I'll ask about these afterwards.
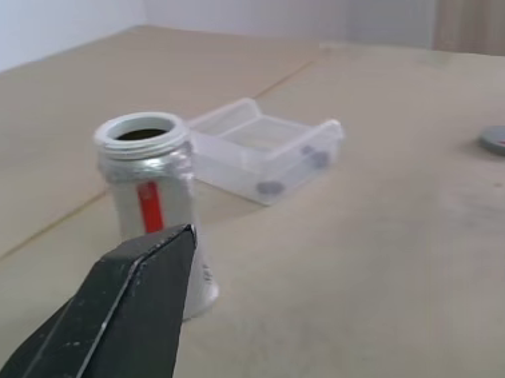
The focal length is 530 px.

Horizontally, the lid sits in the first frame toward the left.
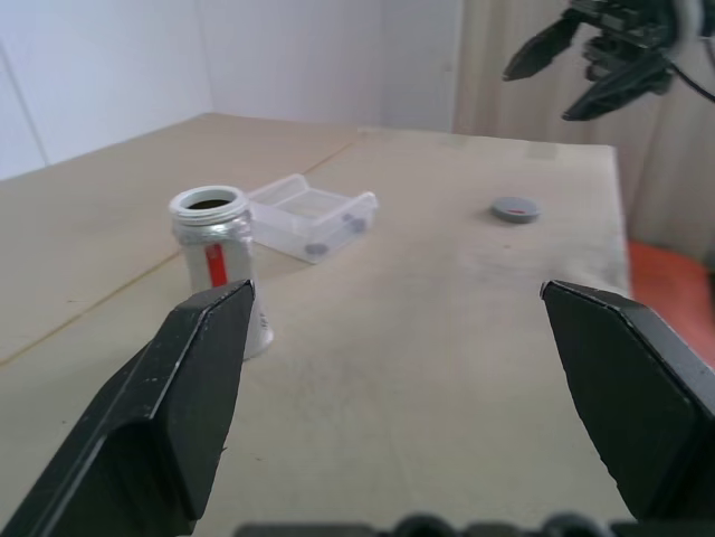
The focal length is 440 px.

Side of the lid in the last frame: left.
